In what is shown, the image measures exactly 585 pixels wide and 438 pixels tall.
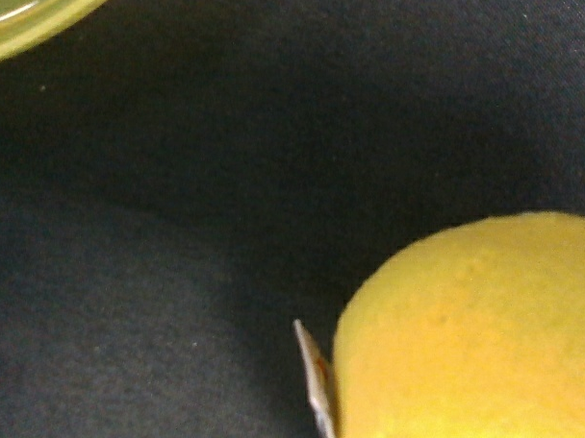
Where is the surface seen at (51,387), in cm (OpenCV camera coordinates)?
(-5.4, 3.8, 13.3)

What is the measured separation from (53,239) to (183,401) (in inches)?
1.84

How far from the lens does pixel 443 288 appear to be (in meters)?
0.08

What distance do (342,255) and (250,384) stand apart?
0.04 metres

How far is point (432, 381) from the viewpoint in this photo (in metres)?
0.08

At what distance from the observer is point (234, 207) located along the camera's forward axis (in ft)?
0.43

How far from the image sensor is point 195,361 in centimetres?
13.2

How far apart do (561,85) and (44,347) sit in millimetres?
129

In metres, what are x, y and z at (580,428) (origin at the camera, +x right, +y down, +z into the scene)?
(0.033, 0.024, 0.067)

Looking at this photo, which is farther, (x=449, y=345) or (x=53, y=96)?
(x=53, y=96)

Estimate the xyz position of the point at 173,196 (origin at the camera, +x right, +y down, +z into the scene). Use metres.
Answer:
(-0.027, -0.005, 0.132)

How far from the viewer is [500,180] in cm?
13.0

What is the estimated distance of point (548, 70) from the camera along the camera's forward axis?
13.0cm

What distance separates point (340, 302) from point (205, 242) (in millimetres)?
33

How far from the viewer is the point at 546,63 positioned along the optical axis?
0.426 feet

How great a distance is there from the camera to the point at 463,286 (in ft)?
0.27

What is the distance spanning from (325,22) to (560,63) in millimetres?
52

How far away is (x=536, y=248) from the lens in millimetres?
85

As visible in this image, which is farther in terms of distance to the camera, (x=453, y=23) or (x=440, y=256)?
(x=453, y=23)

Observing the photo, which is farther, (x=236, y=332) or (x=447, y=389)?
(x=236, y=332)

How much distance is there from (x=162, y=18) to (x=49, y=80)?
29 millimetres
